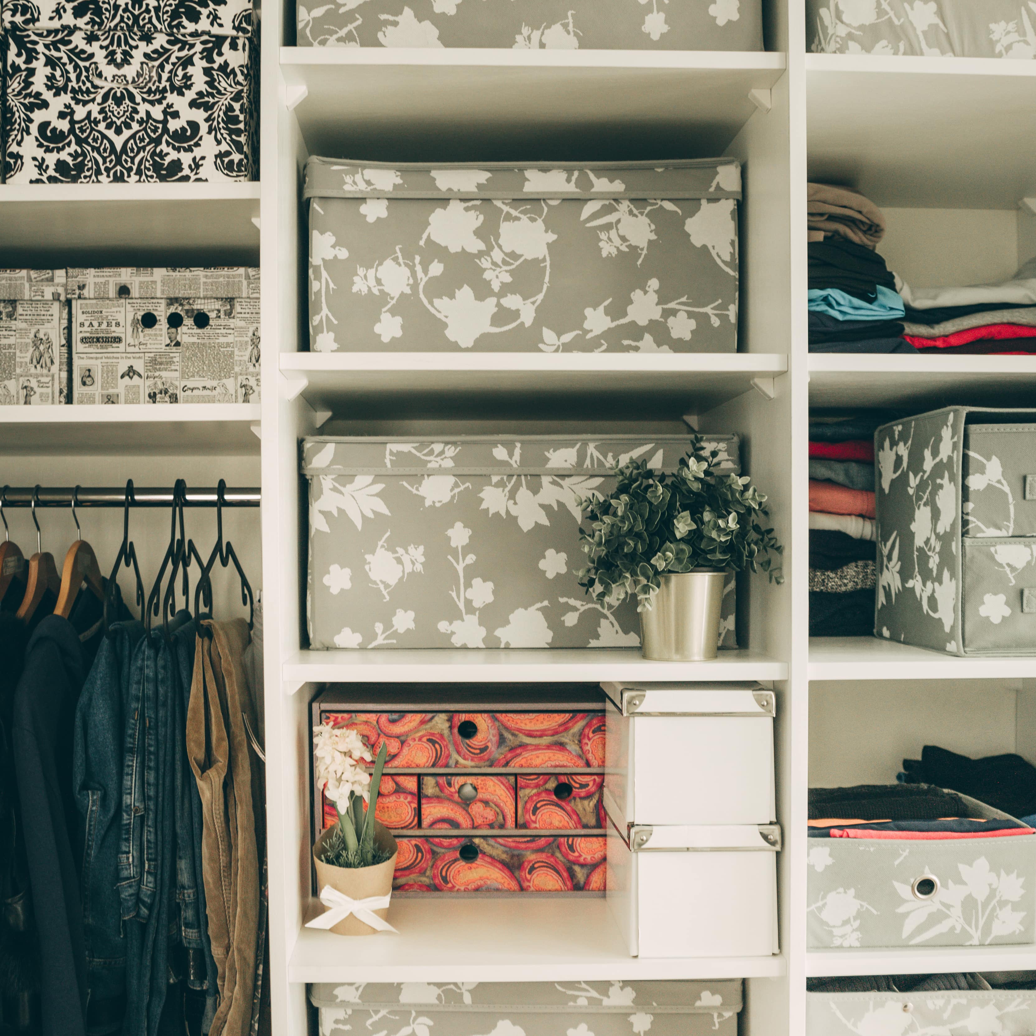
<question>how wide would u say the white box with metal corner at (690, 752) is</question>
<answer>It's about 0.19 m across.</answer>
<question>Estimate the camera's range to the white box with metal corner at (690, 752).</question>
<answer>About 1.21 m.</answer>
<question>Estimate the actual length of the gray fabric bin lid at (521, 179).</question>
<answer>Maybe 0.51 m.</answer>
<question>For the log: distance between the white box with metal corner at (690, 752) and the gray fabric bin lid at (521, 179)?</question>
<answer>Somewhere around 0.69 m.</answer>
